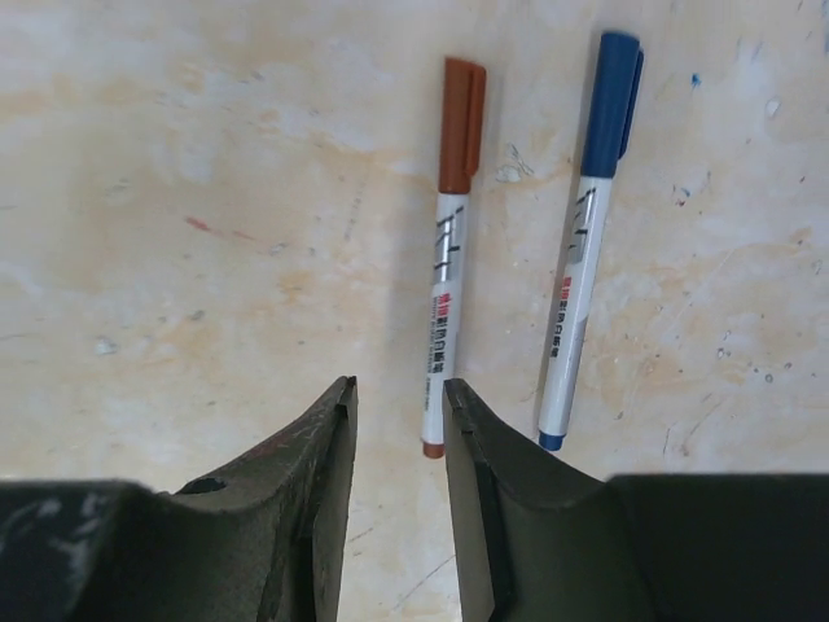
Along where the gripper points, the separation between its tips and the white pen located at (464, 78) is 7 cm.
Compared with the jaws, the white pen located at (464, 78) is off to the right.
